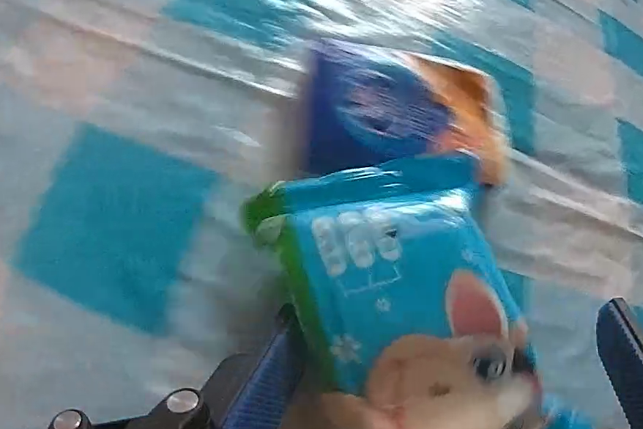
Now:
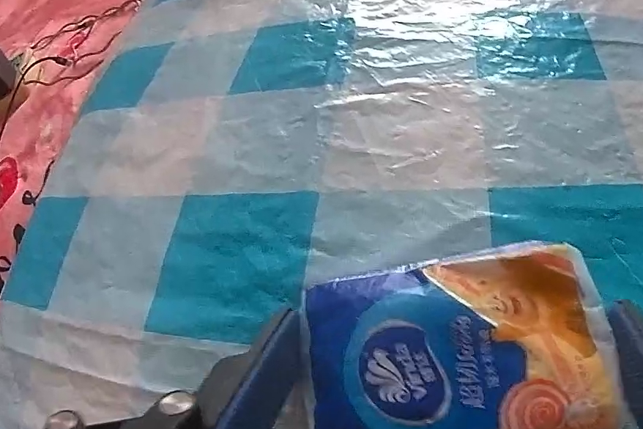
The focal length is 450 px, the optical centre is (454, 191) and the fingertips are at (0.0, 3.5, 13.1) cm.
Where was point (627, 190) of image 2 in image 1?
[521, 70]
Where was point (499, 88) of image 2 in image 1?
out of view
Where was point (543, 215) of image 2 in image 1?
[468, 58]
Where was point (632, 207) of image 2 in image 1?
[521, 79]
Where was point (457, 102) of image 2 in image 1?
out of view
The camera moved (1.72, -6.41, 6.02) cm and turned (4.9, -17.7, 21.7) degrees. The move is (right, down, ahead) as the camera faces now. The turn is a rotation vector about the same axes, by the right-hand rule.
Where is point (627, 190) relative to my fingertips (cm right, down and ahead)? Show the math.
Match in image 1: (521, 70)
Lens distortion: small
Corrected for the turn = (521, 70) rotated by (-4.9, 17.7, -21.7) degrees = (620, 58)
Shift in y = 58 - 190 = -132 px
Pixels from centre = 58 - 191 = -133 px
Depth = (focal length × move down - pixels from centre × move ahead) / shift = (450 × (-6.41) - (-133) × 6.02) / (-132) = (-2884.5 - (-800.66)) / (-132) = -2083.84 / (-132) = 15.8 cm
Right of the camera ≈ 6.4 cm
Down from the camera ≈ -0.1 cm
From the fingertips = (right, down, depth) - fingertips = (6.4, -0.1, 15.8) - (0.0, 3.5, 13.1) = (6.4, -3.6, 2.7) cm
Would closing now pinch that exact spot? no
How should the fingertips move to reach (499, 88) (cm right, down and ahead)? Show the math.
Match in image 1: out of view, so can't triangulate
Depth by eye ≈ 18.0 cm
Right of the camera = (x - centre x) × depth / focal length = (499 - 454) × 18.0 / 450 = 1.8 cm
Down from the camera = (y - centre y) × depth / focal length = (88 - 191) × 18.0 / 450 = -4.1 cm
From the fingertips = (right, down, depth) - fingertips = (1.8, -4.1, 18.0) - (0.0, 3.5, 13.1) = (1.8, -7.6, 4.9) cm
Would closing now pinch that exact spot? no
